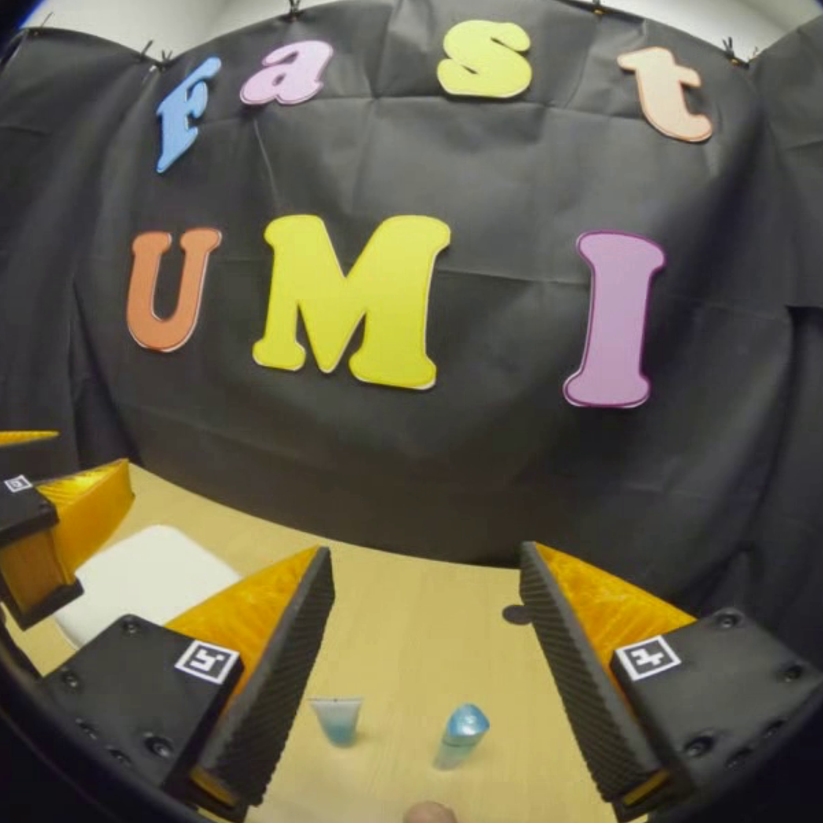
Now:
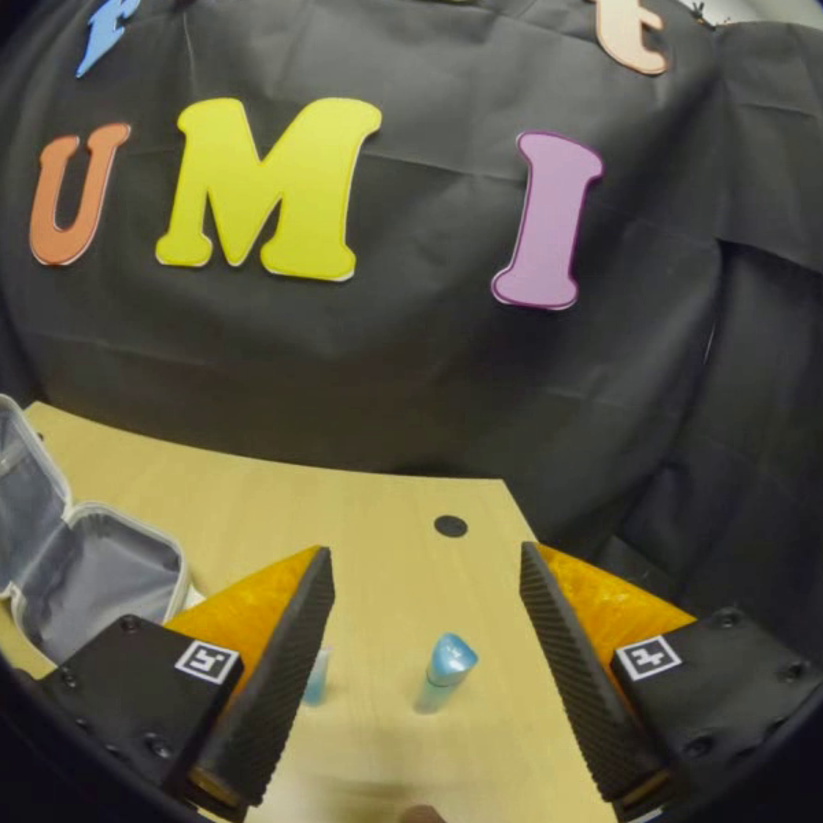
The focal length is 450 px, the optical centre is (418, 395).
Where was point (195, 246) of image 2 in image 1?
[289, 352]
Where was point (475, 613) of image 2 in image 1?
[518, 692]
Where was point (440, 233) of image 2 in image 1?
[511, 339]
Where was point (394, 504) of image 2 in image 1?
[466, 591]
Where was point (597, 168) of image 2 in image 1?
[659, 258]
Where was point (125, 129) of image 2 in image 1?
[216, 235]
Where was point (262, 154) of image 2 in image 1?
[345, 270]
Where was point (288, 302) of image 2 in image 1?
[377, 406]
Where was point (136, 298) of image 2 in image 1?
[235, 390]
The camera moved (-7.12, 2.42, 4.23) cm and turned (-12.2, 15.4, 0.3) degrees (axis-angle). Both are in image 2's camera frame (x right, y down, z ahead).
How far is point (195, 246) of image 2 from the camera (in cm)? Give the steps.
Match in image 1: (289, 352)
Lens distortion: too large to triangulate
Depth ~ 59.9 cm
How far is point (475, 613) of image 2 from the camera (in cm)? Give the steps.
Match in image 1: (518, 692)
Lens distortion: too large to triangulate
Depth ~ 51.6 cm
